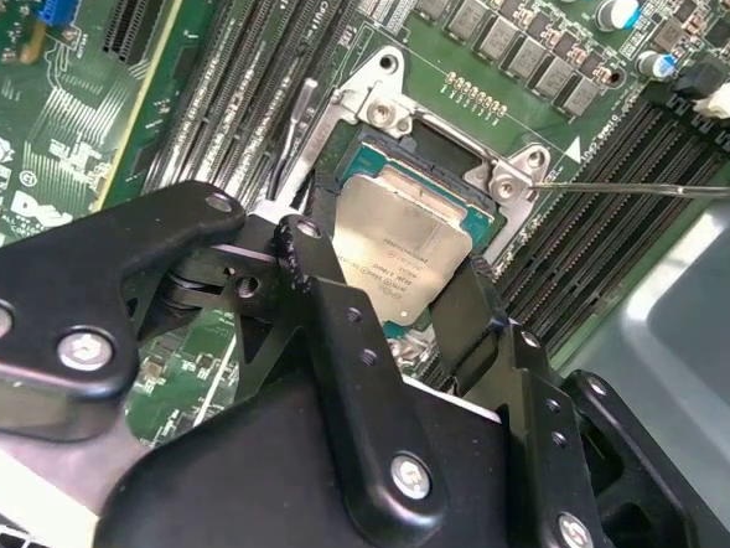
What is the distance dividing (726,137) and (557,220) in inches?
2.07

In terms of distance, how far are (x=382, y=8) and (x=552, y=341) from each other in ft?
0.433

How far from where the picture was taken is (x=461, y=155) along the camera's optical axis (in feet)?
0.509

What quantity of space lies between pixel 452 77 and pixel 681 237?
3.98 inches

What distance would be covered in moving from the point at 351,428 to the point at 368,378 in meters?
0.011

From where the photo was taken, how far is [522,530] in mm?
70

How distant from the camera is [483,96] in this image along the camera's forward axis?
0.487 ft

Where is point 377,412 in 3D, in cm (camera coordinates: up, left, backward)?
(-2.0, -0.2, -7.1)

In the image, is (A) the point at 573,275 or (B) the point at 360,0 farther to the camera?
(A) the point at 573,275

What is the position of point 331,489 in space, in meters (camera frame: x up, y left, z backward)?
(-0.028, 0.004, -0.065)

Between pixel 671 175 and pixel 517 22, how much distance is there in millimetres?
72

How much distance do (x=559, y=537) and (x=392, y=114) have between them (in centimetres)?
11.5

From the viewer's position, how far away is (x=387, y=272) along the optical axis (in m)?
0.151

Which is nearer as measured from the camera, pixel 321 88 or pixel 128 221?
pixel 128 221

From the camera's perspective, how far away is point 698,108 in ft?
0.462

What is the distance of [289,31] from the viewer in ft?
0.454

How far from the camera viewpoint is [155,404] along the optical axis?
0.199m

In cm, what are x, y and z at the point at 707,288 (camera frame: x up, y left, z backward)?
(-0.5, -11.2, -16.0)

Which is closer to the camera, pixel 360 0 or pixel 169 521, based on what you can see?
pixel 169 521

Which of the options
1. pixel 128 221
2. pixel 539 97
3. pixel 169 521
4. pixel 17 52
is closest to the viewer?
pixel 169 521

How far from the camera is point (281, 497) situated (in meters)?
0.061

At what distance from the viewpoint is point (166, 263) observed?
8.9 cm

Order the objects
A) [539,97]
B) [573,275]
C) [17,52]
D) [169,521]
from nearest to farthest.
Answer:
[169,521], [17,52], [539,97], [573,275]
